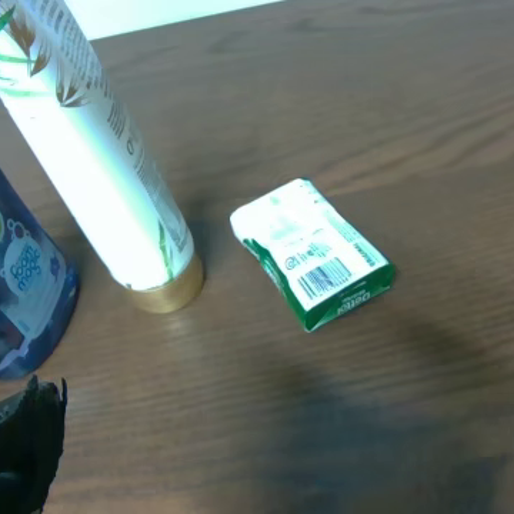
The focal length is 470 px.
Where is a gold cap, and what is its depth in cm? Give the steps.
Location: (164, 299)
Opposite edges: (139, 308), (203, 272)
Apparent size = √((203 - 139)² + (308 - 272)²) = 73 px
Actual size ≈ 4.1 cm
Distance = focal length × actual size / apparent size = 470 × 4.1 / 73 = 26.4 cm
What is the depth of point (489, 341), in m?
0.230
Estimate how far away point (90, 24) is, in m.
0.543
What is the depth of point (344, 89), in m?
0.401
